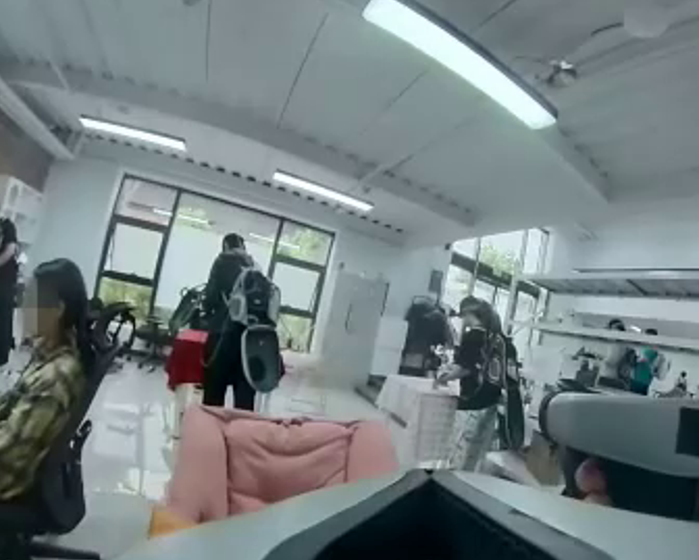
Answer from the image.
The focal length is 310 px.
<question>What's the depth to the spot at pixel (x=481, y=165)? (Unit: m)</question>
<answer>2.864 metres, roughly.</answer>
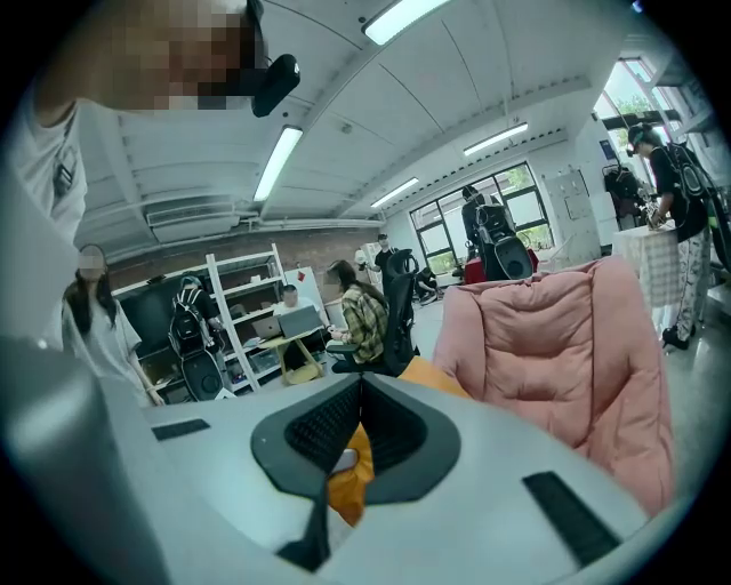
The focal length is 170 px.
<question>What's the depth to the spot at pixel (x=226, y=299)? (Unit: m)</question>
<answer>2.369 metres, roughly.</answer>
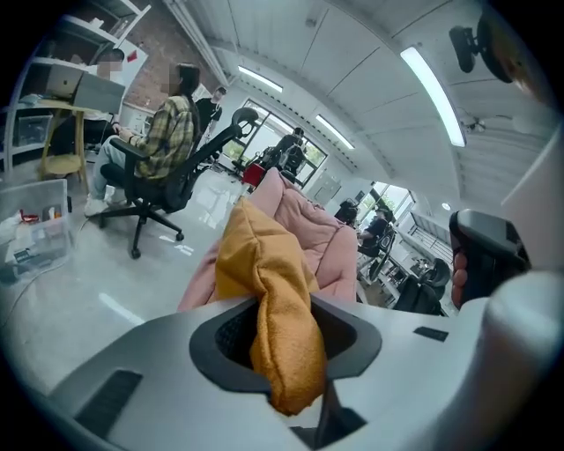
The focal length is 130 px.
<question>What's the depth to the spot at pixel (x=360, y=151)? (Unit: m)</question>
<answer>3.107 metres, roughly.</answer>
